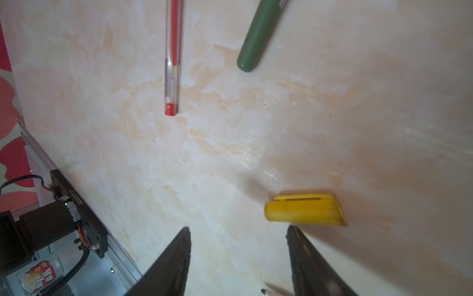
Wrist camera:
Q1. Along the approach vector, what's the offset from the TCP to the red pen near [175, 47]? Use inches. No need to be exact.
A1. 3 inches more.

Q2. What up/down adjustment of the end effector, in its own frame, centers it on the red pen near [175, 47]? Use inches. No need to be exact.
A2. It's 4 inches up.

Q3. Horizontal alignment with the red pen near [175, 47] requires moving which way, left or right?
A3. Pretty sure it's left.

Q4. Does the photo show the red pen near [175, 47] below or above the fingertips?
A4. In the photo, the red pen near [175, 47] is above the fingertips.

